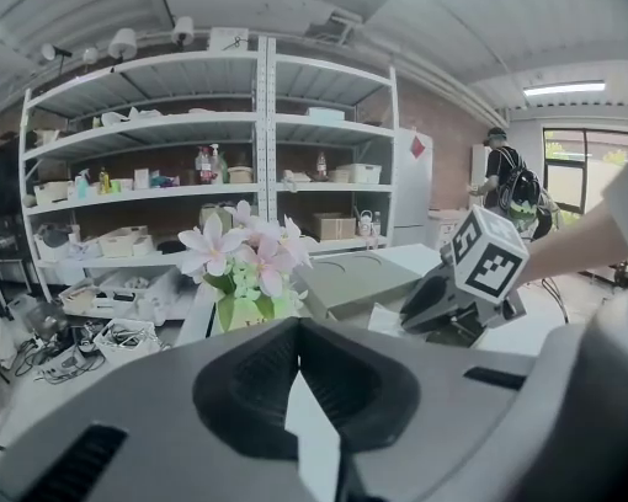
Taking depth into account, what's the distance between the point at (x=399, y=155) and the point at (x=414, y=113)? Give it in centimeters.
131.4 cm.
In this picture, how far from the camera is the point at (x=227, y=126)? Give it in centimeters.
94.5 cm.
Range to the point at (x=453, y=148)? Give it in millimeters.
2357 mm.
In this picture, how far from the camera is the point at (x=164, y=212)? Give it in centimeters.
133.8 cm.
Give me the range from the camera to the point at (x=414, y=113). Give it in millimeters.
1932 mm.
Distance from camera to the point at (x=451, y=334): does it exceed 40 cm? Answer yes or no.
No.
